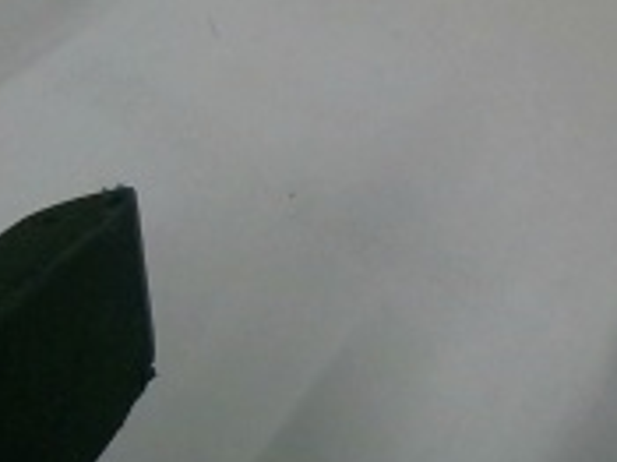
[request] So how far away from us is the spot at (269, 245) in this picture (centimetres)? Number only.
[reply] 14.9
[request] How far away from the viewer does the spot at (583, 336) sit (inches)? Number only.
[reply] 5.4
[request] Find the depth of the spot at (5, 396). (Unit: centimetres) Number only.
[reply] 7.2
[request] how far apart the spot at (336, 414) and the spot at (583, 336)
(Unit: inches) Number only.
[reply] 1.8
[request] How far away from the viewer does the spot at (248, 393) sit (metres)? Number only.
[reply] 0.134
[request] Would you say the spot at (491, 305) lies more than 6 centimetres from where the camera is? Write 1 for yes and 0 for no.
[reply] 1
